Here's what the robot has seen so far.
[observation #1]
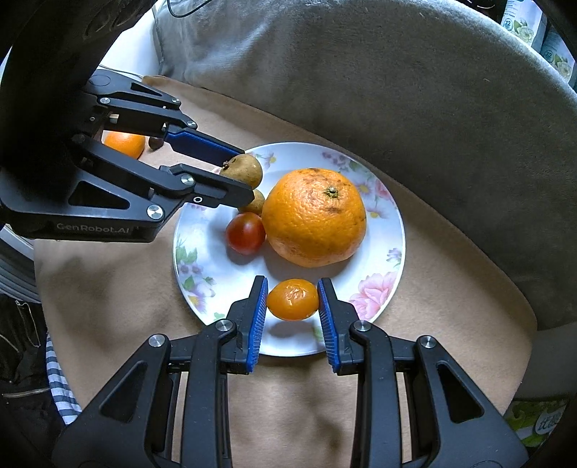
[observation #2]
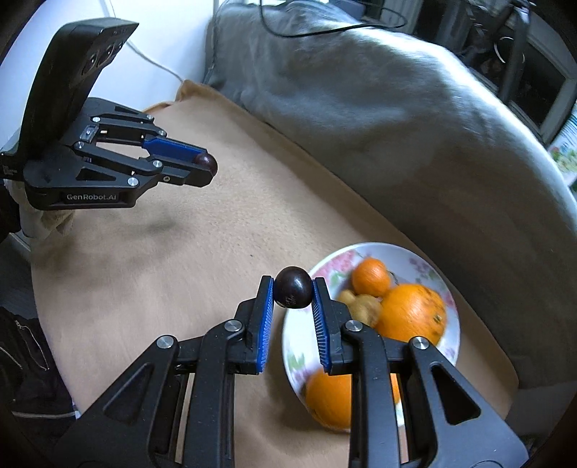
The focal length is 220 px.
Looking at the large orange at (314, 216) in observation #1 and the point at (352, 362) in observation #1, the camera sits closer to the point at (352, 362) in observation #1.
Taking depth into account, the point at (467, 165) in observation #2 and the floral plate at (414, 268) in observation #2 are 11.5 centimetres apart.
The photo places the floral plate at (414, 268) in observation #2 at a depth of 19.9 centimetres.
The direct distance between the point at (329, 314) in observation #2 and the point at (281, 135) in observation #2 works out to 26.6 centimetres.
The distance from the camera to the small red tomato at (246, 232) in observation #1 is 16.3 centimetres.
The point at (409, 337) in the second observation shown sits 13.3 centimetres from the camera.
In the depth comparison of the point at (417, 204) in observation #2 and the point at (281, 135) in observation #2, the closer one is the point at (417, 204) in observation #2.
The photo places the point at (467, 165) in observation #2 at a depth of 12.9 centimetres.
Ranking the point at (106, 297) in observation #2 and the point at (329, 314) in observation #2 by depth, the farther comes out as the point at (106, 297) in observation #2.
